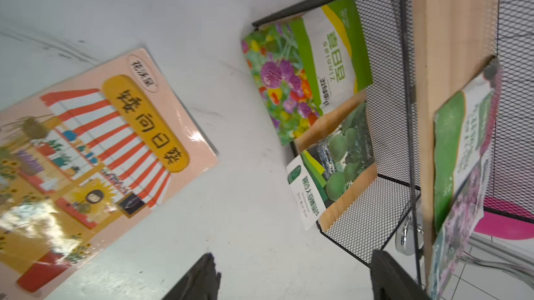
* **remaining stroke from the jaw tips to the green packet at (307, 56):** 19.7 cm
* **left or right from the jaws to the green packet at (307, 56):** right
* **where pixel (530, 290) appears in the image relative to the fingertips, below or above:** below
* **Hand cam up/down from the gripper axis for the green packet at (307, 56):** up
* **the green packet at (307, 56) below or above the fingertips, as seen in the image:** above
